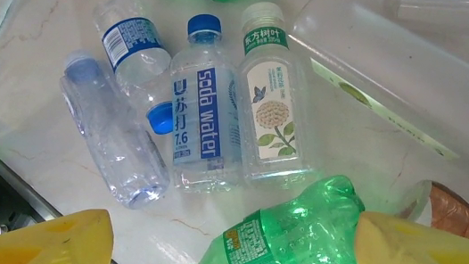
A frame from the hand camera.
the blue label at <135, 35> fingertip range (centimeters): 27.5
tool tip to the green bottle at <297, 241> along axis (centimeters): 9.6
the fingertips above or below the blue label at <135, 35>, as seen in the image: below
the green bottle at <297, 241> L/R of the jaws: right
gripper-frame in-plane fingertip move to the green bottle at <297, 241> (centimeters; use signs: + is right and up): [4.3, -11.3]
